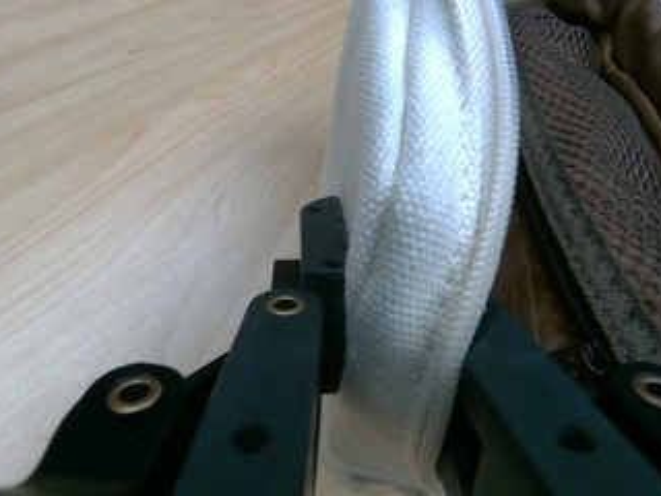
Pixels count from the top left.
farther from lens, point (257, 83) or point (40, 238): point (257, 83)
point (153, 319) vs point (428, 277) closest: point (428, 277)
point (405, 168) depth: 7.6 cm
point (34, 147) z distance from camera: 23.5 cm
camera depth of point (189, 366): 18.9 cm
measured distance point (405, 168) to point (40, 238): 19.9 cm
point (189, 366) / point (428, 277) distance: 14.6 cm
